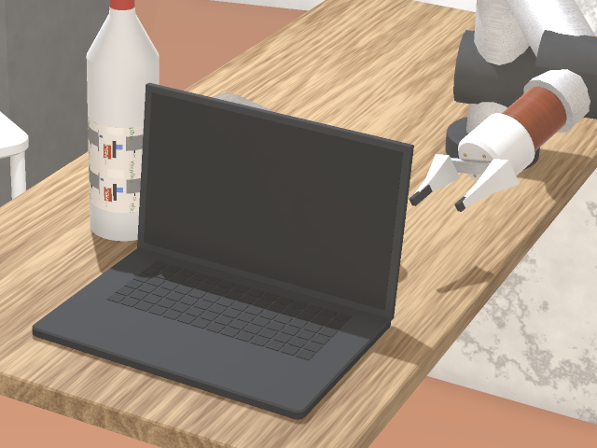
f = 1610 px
**Give me the depth of the spot at pixel (175, 334).**
180 cm.

**Guess how far the bottle at (118, 119) is from the lens.**
195 cm.

**whether the spot at pixel (450, 68) is farther from the viewer than the spot at pixel (517, 260)**
Yes.

**What's the length of the vector from the laptop at (249, 254) to the bottle at (118, 119)?**
23 cm.

**Tell me which of the spot at pixel (432, 124) and the laptop at (249, 254) sits nearer to the lens.**
The laptop at (249, 254).

**How far into the scene is the spot at pixel (180, 84), counting from the camera?**
458 cm.

**I want to know how far the spot at pixel (302, 365) is from the camera.**
175 cm.

**Find the distance between the spot at pixel (570, 315) and the camera.**
303 cm.

